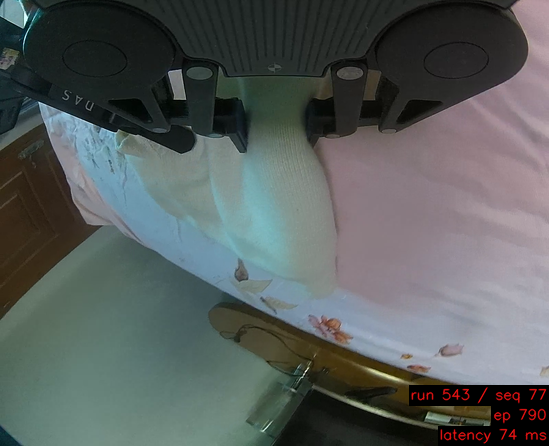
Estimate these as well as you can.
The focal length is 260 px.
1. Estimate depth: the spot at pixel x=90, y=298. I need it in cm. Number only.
116.4
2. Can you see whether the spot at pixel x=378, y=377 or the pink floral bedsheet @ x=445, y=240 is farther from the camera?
spot at pixel x=378, y=377
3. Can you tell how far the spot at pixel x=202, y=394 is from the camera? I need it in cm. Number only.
81.4
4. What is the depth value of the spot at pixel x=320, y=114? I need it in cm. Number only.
9.9
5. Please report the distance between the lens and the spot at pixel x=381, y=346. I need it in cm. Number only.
28.2
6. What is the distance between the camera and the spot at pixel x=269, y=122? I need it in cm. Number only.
12.6
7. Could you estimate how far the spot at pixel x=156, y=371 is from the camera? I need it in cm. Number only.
88.5
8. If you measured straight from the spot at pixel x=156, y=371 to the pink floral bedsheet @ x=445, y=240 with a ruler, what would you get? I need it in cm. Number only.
119.7
